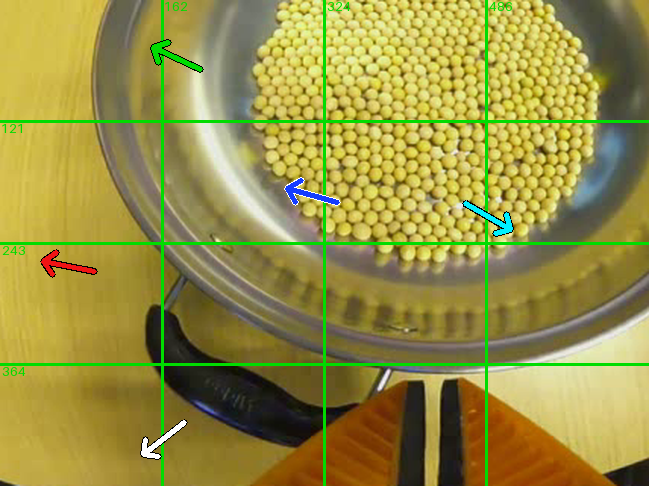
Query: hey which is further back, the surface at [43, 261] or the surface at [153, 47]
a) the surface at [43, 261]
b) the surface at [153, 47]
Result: a
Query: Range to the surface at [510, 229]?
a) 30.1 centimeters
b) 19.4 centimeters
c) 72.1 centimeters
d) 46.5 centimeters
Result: b
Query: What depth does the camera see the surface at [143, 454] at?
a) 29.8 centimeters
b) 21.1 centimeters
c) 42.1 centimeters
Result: b
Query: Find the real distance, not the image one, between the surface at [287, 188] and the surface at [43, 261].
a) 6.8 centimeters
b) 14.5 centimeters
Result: b
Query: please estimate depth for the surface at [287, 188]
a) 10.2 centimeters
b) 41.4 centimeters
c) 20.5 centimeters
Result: c
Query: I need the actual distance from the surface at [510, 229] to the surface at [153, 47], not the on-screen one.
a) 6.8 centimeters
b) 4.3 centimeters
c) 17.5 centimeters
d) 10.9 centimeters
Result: c
